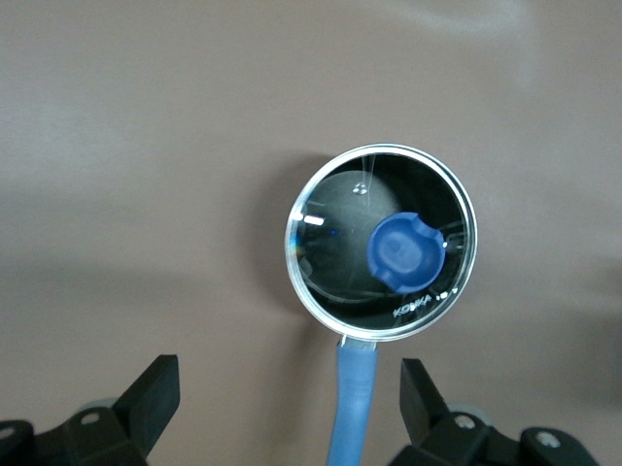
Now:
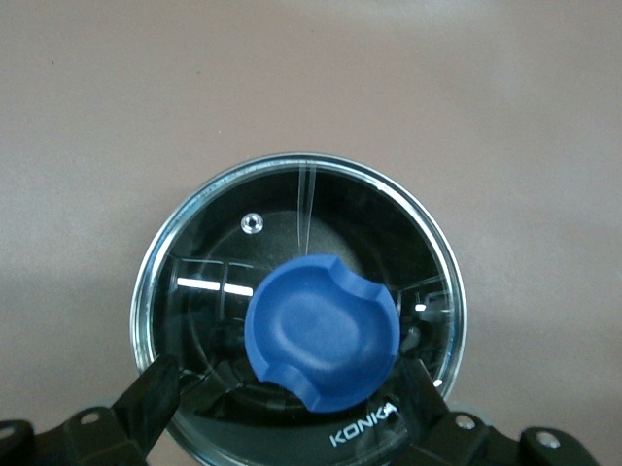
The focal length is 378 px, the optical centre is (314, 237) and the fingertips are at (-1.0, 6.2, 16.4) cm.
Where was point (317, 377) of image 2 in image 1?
[400, 276]
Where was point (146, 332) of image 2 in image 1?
[294, 248]
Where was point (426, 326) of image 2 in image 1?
[447, 255]
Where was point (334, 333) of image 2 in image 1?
[409, 255]
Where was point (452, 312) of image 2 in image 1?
[467, 247]
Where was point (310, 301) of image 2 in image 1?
[398, 237]
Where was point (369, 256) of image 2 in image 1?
[410, 204]
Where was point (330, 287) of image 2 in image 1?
[409, 230]
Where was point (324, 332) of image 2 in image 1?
[404, 254]
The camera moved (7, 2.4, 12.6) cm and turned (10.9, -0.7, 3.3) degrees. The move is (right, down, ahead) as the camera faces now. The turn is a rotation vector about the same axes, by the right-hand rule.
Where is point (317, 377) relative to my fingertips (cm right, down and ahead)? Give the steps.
Match in image 1: (400, 276)
Lens distortion: small
With the camera's turn undone = (400, 276) rotated by (-10.9, 0.7, -3.3) degrees = (413, 346)
Parallax in x = 413 - 317 = 96 px
Pixels from centre = 413 - 314 = 99 px
Depth = (focal length * move right - pixels from centre * move ahead) / parallax = (378 * 7 - 99 * 12.6) / 96 = (2646 - 1247.4) / 96 = 1398.6 / 96 = 14.6 cm
Right of the camera = (x - centre x) * depth / focal length = (317 - 314) * 14.6 / 378 = 0.1 cm
Down from the camera = (y - centre y) * depth / focal length = (377 - 237) * 14.6 / 378 = 5.4 cm
Offset = (right, down, depth) - fingertips = (0.1, 5.4, 14.6) - (-1.0, 6.2, 16.4) = (1.1, -0.8, -1.8) cm
Between the fingers? yes
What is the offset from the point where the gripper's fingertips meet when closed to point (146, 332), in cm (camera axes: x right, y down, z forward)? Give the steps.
Match in image 1: (294, 248)
Lens distortion: small
With the camera's turn undone = (294, 248) rotated by (-10.9, 0.7, -3.3) degrees = (301, 322)
Parallax in x = 301 - 146 = 155 px
Pixels from centre = 301 - 314 = -13 px
Depth = (focal length * move right - pixels from centre * move ahead) / parallax = (378 * 7 - (-13) * 12.6) / 155 = (2646 - (-163.8)) / 155 = 2809.8 / 155 = 18.1 cm
Right of the camera = (x - centre x) * depth / focal length = (146 - 314) * 18.1 / 378 = -8.0 cm
Down from the camera = (y - centre y) * depth / focal length = (332 - 237) * 18.1 / 378 = 4.5 cm
Offset = (right, down, depth) - fingertips = (-8.0, 4.5, 18.1) - (-1.0, 6.2, 16.4) = (-7.0, -1.7, 1.7) cm
Between the fingers? no
